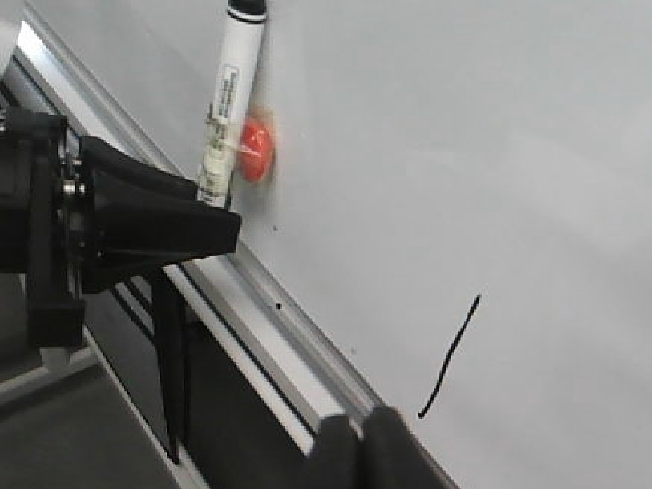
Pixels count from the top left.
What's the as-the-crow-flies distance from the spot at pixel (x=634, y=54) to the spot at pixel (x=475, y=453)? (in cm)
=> 17.1 cm.
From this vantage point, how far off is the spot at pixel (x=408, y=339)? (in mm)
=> 300 mm.
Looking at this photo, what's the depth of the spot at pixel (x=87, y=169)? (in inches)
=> 12.3 in.
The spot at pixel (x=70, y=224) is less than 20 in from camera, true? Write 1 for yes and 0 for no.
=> 1
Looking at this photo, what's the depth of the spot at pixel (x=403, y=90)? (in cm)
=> 25.4 cm.
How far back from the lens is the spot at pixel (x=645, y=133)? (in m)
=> 0.184 m.
